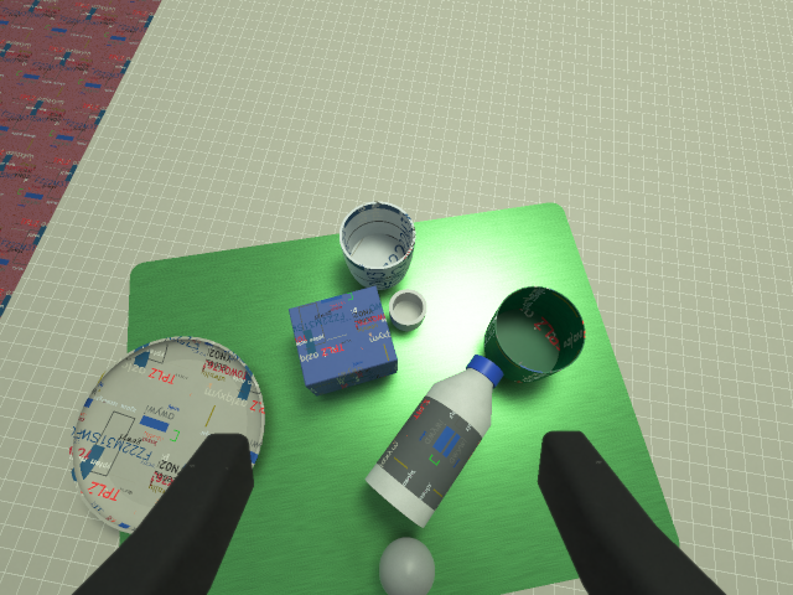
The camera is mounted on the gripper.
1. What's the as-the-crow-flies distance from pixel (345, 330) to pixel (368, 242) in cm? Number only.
11.9
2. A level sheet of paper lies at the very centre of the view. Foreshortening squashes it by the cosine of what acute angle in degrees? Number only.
20
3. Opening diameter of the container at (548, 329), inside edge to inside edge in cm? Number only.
7.3
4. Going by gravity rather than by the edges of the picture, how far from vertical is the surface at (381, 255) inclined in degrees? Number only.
90
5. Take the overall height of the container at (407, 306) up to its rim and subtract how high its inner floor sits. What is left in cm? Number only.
1.9
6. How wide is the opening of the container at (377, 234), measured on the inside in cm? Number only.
6.4
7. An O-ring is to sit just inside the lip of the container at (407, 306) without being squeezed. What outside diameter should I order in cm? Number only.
2.8
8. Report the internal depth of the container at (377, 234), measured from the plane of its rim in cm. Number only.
5.2
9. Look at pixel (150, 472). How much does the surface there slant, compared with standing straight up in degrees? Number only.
90
